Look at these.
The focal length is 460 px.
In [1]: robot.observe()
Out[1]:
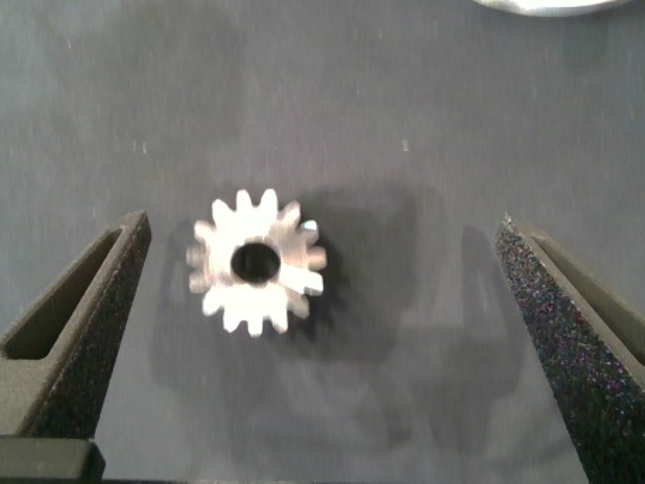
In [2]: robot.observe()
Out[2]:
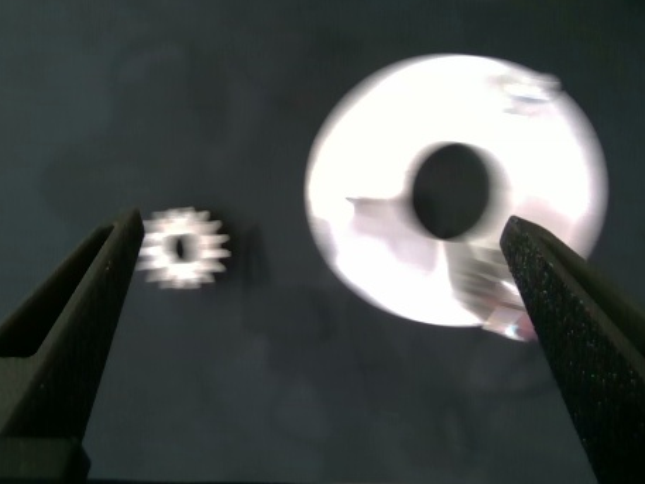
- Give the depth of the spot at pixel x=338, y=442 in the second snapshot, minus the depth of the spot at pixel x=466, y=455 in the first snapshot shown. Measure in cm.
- 8.6 centimetres
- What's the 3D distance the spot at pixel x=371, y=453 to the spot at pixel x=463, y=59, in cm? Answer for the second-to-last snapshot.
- 14.4 centimetres
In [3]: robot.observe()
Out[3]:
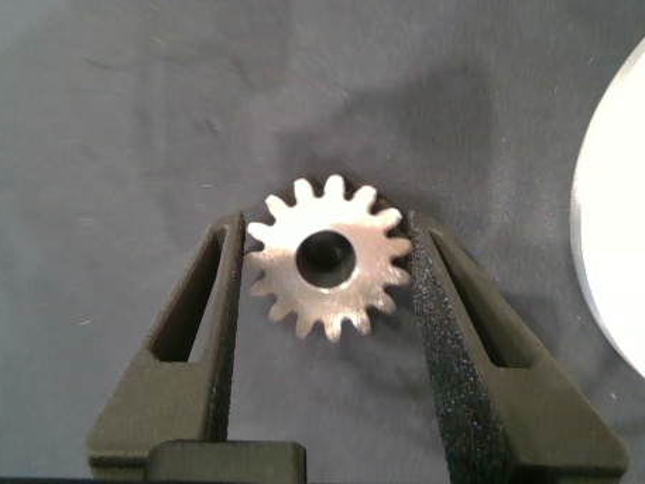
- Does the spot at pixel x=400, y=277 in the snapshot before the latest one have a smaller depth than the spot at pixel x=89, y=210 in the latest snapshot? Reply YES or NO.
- NO
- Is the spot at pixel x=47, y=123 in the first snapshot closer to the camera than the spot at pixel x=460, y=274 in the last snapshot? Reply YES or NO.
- NO
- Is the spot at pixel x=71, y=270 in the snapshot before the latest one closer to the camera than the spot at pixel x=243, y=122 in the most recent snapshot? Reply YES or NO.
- YES
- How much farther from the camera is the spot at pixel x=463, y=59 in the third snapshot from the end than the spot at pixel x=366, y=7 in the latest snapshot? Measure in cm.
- 3.5 centimetres
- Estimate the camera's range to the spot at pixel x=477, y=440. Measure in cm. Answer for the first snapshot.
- 17.1 centimetres
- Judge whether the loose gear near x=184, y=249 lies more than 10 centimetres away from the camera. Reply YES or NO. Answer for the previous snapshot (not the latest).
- YES
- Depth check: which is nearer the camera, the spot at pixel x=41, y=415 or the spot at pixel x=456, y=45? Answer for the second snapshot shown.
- the spot at pixel x=41, y=415
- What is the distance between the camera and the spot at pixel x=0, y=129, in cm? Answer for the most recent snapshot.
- 13.5 centimetres
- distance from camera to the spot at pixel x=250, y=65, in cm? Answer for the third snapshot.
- 12.9 centimetres
